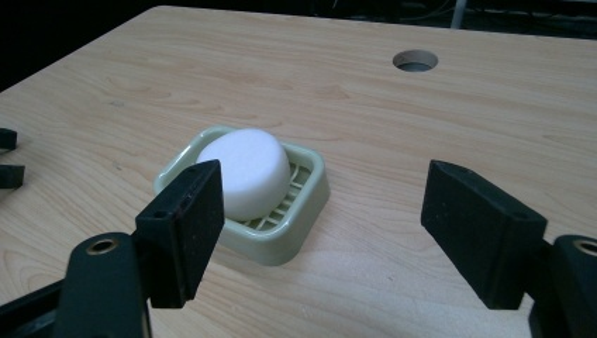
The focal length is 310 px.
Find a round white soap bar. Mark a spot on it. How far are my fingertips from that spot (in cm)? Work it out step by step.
Where the fingertips would meet: pixel (322, 186), depth ≈ 11.2 cm
Round white soap bar: pixel (249, 152), depth ≈ 21.1 cm
Ahead = object depth - fingertip depth = 21.1 - 11.2 = 9.9 cm
Right of the fingertips ≈ -4.2 cm
Down from the fingertips ≈ -1.8 cm
Straight-line distance = √(ahead² + right² + down²) = √(9.9² + (-4.2)² + (-1.8)²) = 10.9 cm
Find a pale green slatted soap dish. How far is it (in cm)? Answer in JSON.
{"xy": [268, 237], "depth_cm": 18.9}
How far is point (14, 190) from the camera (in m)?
0.306
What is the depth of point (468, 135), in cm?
26.2
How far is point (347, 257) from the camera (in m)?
0.206
